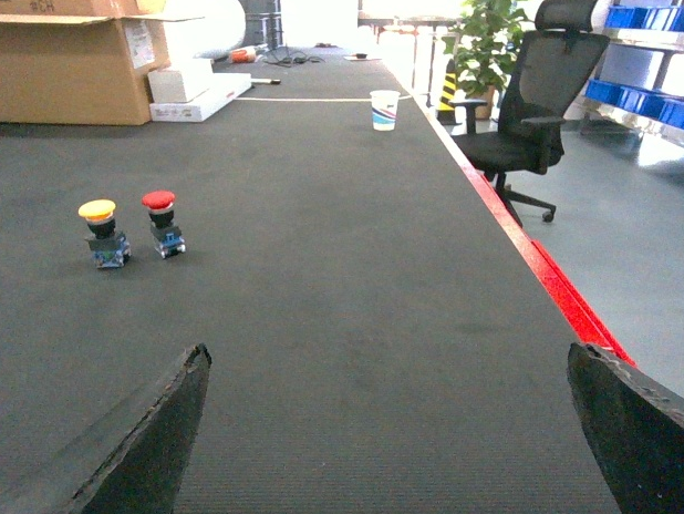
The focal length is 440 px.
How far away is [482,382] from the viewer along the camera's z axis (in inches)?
15.42

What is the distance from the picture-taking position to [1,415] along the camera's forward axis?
36.1 centimetres

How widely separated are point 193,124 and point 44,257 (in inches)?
27.21

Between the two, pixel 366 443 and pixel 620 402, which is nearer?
pixel 620 402

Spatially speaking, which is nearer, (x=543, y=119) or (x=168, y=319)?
(x=168, y=319)

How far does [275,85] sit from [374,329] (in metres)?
1.47

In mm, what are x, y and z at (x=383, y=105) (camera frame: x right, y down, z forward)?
(102, -371, 1096)

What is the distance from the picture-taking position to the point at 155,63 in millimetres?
1204

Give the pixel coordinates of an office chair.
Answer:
(532,99)

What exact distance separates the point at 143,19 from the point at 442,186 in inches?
31.94

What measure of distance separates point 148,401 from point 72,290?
1.685 ft

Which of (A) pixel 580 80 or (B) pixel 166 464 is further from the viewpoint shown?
(A) pixel 580 80

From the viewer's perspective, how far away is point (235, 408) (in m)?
0.37

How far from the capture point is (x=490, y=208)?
2.409ft

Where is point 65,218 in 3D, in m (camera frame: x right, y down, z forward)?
(-0.421, -0.058, 0.681)

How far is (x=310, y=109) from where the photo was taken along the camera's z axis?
1.35 metres

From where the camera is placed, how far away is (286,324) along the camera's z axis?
0.46 metres

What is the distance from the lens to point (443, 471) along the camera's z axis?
32.1 centimetres
